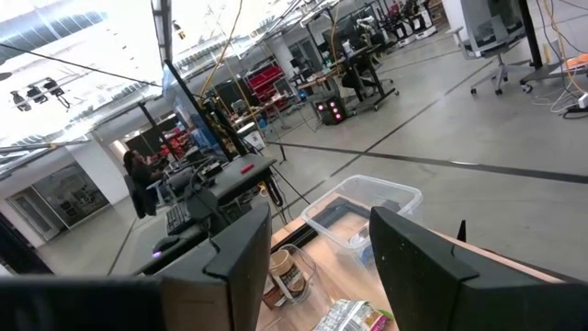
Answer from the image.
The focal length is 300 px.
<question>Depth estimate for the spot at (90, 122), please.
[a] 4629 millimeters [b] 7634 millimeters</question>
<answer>[a] 4629 millimeters</answer>
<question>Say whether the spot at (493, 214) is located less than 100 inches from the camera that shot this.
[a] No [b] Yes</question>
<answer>[b] Yes</answer>
